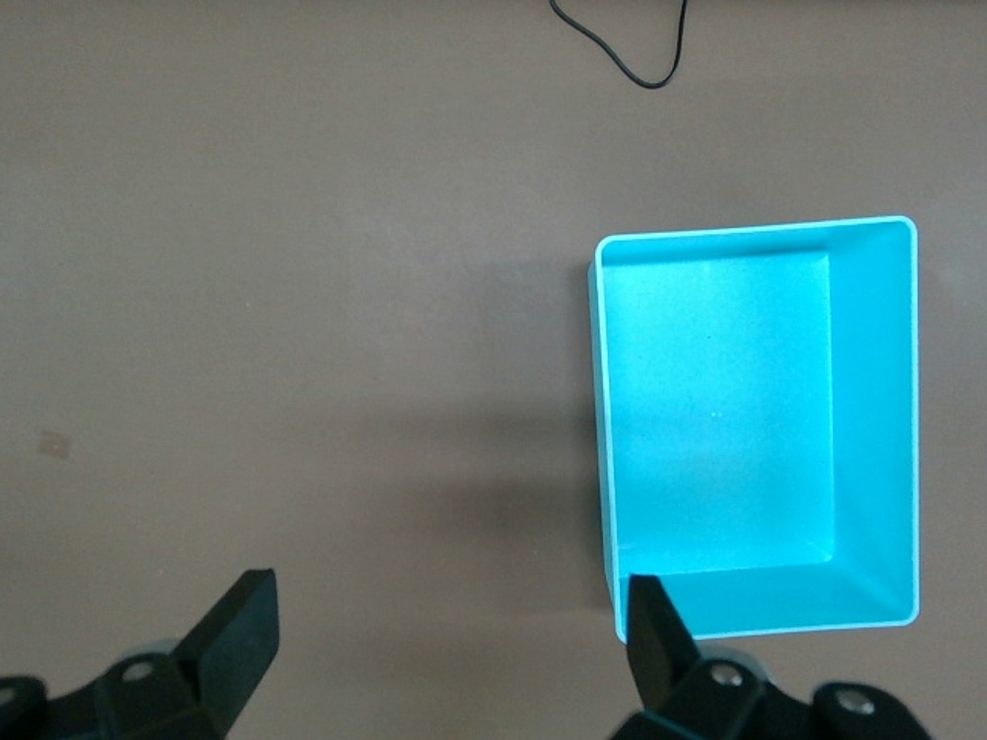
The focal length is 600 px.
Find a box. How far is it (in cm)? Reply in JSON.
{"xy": [756, 347], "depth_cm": 54.6}
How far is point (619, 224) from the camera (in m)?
0.539
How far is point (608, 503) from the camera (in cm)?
49.3
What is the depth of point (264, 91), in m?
0.528
